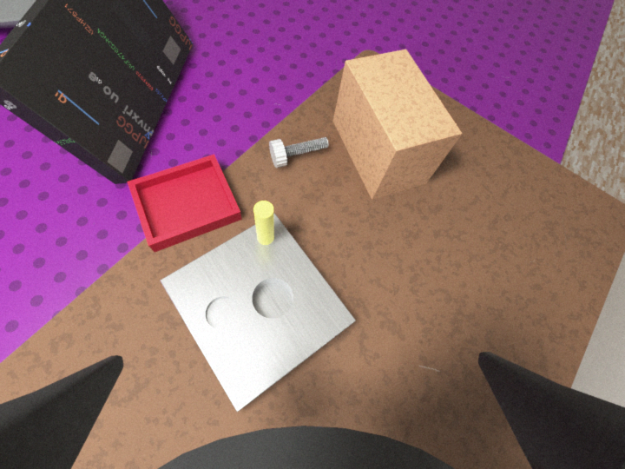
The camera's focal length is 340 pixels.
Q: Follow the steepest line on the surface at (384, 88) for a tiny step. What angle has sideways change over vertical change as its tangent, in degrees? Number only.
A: 90
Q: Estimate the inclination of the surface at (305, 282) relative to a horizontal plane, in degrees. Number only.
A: 0
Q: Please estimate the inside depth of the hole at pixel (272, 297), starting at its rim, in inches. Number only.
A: 0.5
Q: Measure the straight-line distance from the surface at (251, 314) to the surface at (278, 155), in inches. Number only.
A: 5.4
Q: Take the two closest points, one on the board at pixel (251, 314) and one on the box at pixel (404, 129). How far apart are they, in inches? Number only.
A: 3.3
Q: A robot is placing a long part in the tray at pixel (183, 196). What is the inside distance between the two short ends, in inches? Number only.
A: 2.5
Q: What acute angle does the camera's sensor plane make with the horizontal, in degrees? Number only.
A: 25
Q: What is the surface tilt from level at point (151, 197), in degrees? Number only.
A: 0
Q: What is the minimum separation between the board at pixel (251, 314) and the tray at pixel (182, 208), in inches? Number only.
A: 0.6
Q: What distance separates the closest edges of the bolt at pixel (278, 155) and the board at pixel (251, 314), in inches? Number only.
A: 1.9
